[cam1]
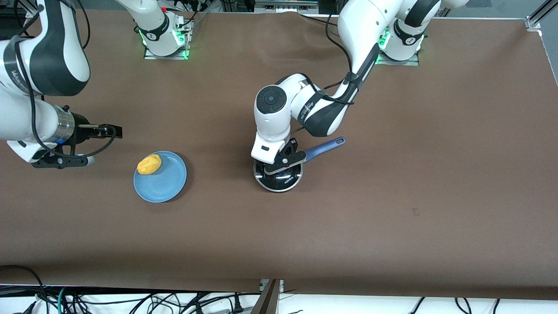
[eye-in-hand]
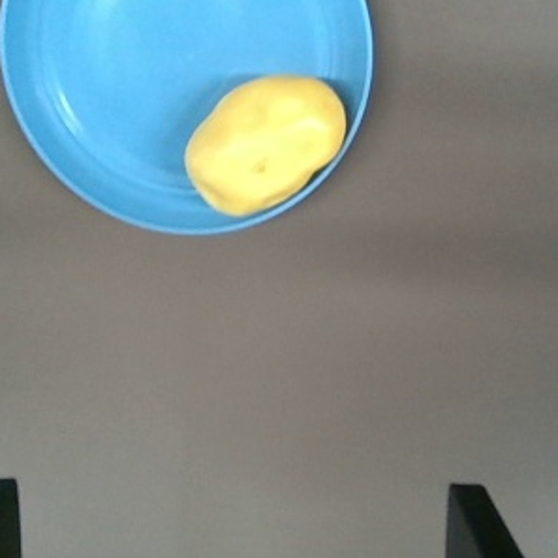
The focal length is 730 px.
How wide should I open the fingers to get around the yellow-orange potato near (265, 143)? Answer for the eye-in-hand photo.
64mm
